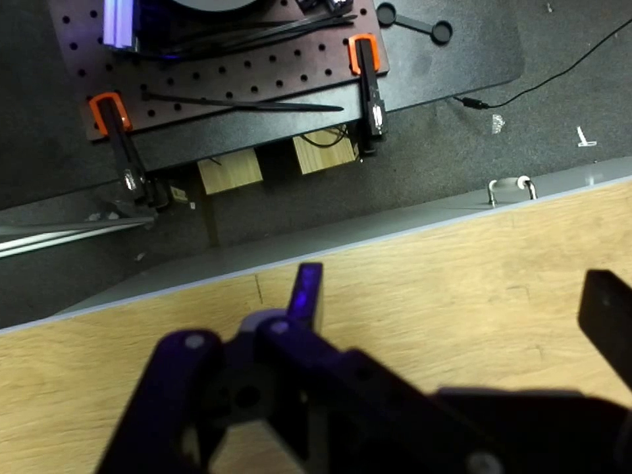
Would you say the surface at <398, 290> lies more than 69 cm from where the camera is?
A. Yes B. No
B
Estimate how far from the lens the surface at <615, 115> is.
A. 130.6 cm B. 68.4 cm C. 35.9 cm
A
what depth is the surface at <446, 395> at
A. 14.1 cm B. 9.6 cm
B
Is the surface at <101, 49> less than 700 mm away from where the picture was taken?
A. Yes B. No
A
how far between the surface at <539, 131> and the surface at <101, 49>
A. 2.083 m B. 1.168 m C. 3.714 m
B
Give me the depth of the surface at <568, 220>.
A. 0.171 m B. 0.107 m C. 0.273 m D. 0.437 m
D
